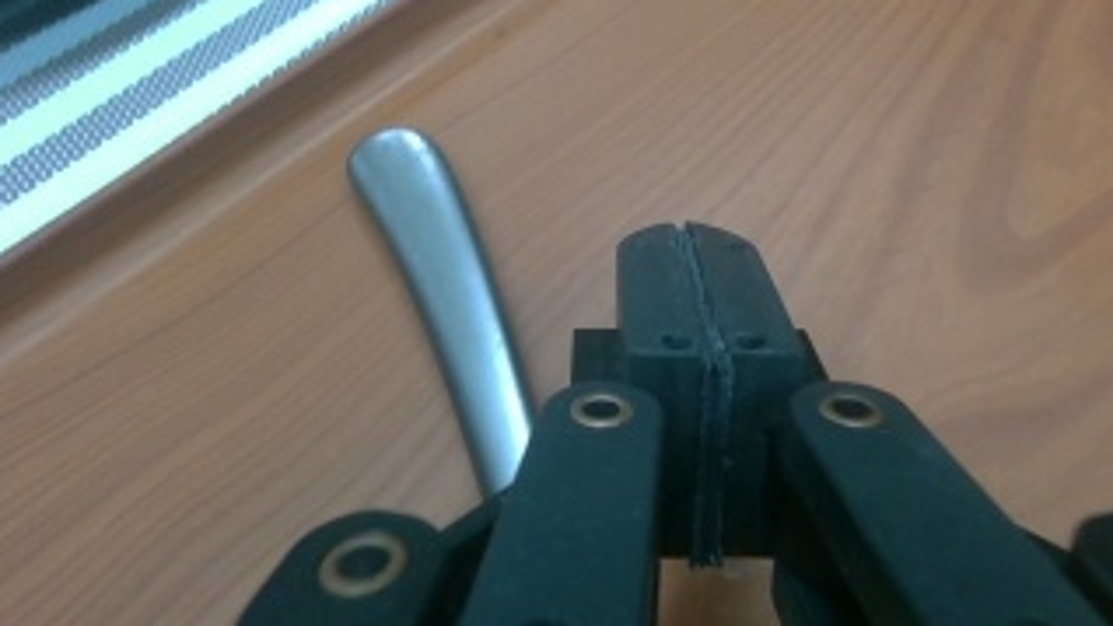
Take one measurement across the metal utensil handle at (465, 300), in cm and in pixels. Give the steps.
Real size ≈ 1.3 cm
Edge pixels: (424, 318), (494, 288)
Size in pixels = √((494 − 424)² + (318 − 288)²) = 76 px
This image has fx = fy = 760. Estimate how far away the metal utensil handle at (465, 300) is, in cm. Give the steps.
Distance from the camera = focal length × real size ÷ size in pixels = 760 × 1.3 ÷ 76 = 13.0 cm
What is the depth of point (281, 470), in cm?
12.0
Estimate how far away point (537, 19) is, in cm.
17.3
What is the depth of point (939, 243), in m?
0.137
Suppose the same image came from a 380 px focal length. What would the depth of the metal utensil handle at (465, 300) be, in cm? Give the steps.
Distance from the camera = focal length × real size ÷ size in pixels = 380 × 1.3 ÷ 76 = 6.5 cm
